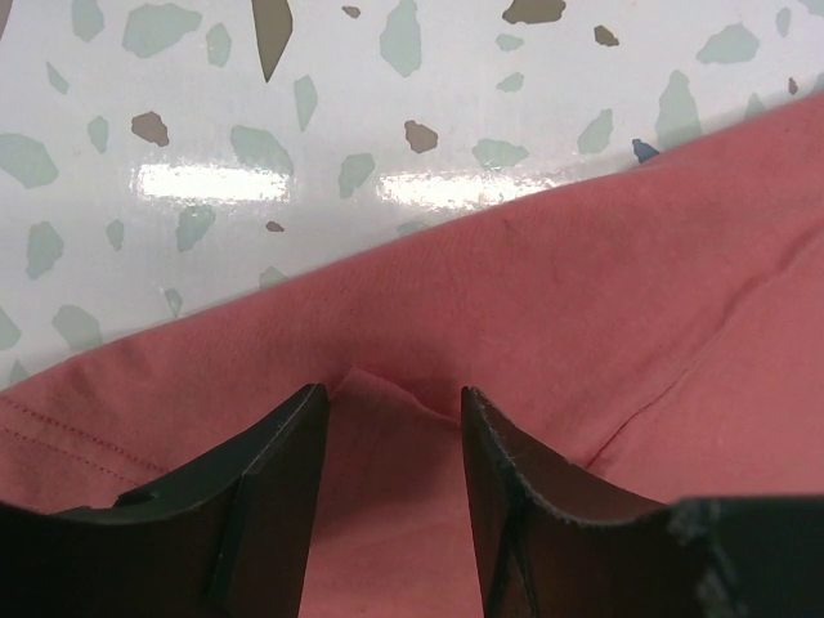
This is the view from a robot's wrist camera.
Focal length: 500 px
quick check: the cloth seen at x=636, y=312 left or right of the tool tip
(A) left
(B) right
B
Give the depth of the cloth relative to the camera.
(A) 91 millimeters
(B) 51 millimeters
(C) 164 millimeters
C
